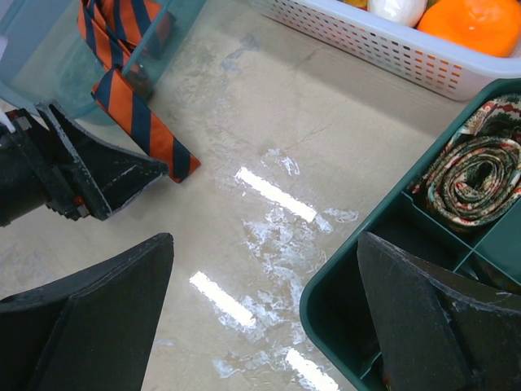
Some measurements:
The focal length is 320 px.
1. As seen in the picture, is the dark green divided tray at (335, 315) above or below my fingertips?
below
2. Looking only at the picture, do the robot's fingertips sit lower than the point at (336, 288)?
no
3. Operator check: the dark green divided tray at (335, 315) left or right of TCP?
right
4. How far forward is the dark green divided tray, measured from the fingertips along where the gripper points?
15 mm
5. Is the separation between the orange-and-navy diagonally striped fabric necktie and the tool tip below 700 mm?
yes
